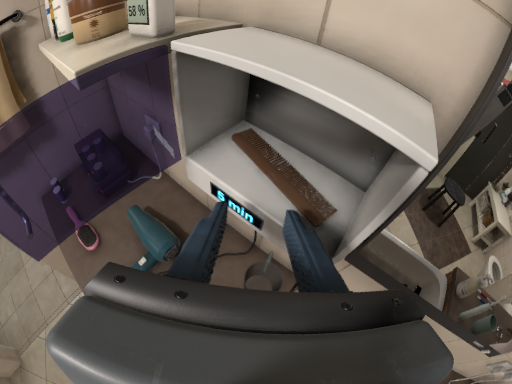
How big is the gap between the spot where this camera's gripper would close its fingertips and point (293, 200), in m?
0.060

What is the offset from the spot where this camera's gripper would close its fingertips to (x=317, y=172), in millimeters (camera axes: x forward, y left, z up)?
(79, -82, 50)

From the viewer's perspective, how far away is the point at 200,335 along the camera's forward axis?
0.049m

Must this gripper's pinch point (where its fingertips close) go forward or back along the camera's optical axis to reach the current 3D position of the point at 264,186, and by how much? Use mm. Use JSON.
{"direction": "forward", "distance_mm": 53}

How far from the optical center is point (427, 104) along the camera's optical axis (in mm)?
148

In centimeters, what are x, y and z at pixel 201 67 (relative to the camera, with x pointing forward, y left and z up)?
(20.3, 5.8, 13.3)

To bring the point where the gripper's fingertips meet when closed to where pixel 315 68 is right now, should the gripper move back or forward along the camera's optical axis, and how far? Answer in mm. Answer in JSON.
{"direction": "back", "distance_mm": 69}

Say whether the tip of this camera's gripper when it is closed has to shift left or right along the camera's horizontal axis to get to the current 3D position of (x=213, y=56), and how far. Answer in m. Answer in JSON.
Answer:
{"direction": "left", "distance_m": 0.033}

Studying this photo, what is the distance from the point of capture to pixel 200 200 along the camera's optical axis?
2.284 feet

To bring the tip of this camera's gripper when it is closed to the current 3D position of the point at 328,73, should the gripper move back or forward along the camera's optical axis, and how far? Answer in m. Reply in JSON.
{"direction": "back", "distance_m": 0.071}

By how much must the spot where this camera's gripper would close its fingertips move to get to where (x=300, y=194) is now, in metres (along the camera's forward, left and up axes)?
(0.047, -0.052, 0.021)

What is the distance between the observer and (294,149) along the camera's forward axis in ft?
1.012

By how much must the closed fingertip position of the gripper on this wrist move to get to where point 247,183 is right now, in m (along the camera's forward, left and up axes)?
(0.053, 0.010, 0.034)

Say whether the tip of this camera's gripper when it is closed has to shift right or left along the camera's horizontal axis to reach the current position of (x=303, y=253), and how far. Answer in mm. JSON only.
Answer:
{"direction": "right", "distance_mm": 29}

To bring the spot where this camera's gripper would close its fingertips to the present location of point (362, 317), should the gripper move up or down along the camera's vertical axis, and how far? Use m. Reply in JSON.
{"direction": "down", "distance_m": 0.019}

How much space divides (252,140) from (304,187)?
10.4 centimetres

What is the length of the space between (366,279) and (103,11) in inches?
25.33

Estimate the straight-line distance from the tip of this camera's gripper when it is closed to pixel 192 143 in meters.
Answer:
0.134

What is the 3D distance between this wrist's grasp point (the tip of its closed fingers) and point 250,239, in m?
0.441
